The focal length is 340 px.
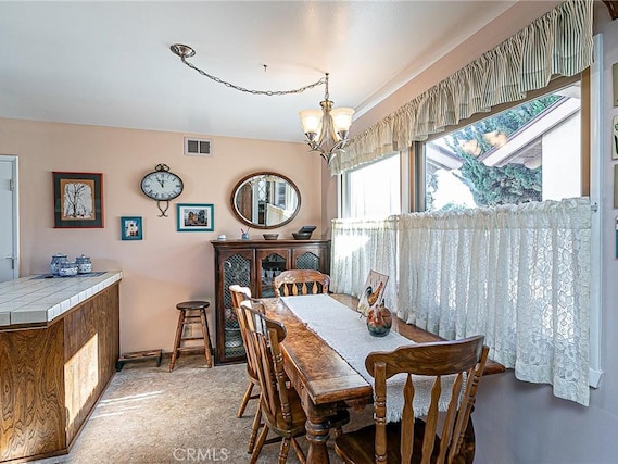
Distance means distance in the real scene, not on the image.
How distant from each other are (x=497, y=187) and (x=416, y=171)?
2.18 ft

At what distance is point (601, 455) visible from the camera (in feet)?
3.85

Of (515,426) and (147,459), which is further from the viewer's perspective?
(147,459)

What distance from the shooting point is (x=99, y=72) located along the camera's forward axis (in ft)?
7.93

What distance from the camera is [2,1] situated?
5.52ft

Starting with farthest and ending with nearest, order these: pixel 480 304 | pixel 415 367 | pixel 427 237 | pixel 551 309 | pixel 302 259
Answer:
pixel 302 259
pixel 427 237
pixel 480 304
pixel 551 309
pixel 415 367

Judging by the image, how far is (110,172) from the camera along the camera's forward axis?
3680 mm

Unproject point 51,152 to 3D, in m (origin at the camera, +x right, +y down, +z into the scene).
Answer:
(-2.61, -0.81, 3.53)

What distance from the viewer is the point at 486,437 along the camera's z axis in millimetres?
1679

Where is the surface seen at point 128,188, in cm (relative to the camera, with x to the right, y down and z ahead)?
(-195, -47, 373)

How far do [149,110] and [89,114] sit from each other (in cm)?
64

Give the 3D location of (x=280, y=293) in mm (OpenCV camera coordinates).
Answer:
(-262, 585, 3192)

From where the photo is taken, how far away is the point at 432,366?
1.02m

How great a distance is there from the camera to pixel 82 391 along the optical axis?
7.96ft

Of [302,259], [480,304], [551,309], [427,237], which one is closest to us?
[551,309]

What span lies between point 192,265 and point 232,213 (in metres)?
0.75

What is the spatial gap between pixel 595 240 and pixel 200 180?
362 centimetres

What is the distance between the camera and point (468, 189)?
1947 millimetres

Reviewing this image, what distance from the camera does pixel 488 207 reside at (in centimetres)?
162

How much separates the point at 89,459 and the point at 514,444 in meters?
2.37

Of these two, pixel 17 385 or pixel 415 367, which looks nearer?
pixel 415 367

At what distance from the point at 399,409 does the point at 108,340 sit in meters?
2.98

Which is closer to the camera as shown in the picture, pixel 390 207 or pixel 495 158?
pixel 495 158
